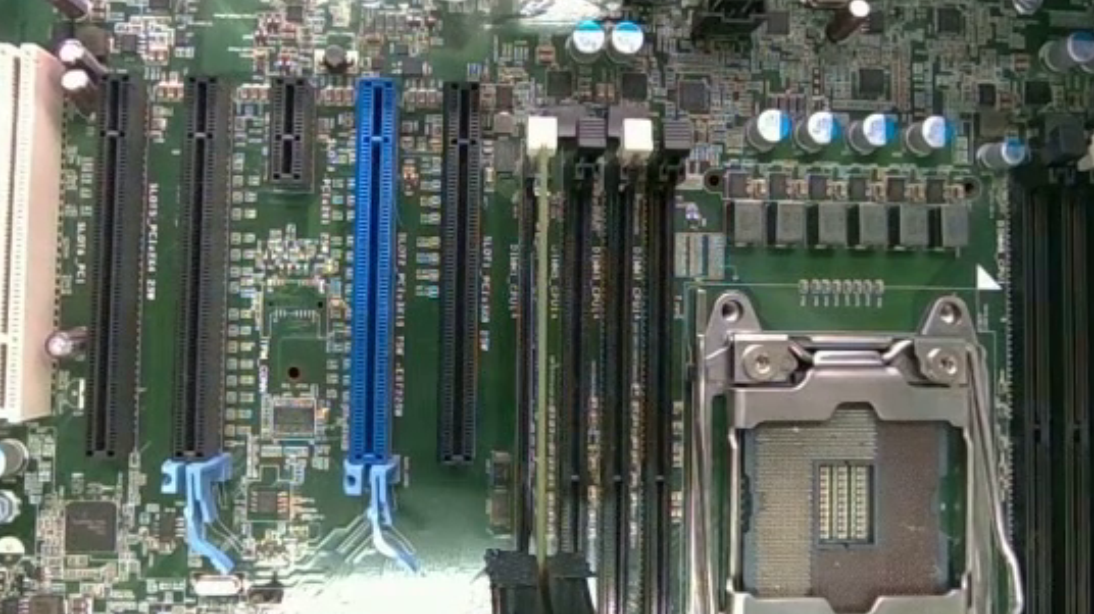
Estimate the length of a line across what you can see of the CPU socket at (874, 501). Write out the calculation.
Actual span ≈ 7.8 cm
Edges: (688, 498), (1002, 504)
Span in pixels = √((1002 − 688)² + (504 − 498)²) = 314 px
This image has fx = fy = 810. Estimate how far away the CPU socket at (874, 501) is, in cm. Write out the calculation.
Depth = focal length × actual span / span in pixels = 810 × 7.8 / 314 = 20.1 cm
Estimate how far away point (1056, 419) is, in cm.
20.2
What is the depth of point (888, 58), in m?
0.207
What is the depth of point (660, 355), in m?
0.199
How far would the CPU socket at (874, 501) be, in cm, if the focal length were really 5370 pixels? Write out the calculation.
Depth = focal length × actual span / span in pixels = 5370 × 7.8 / 314 = 133.4 cm
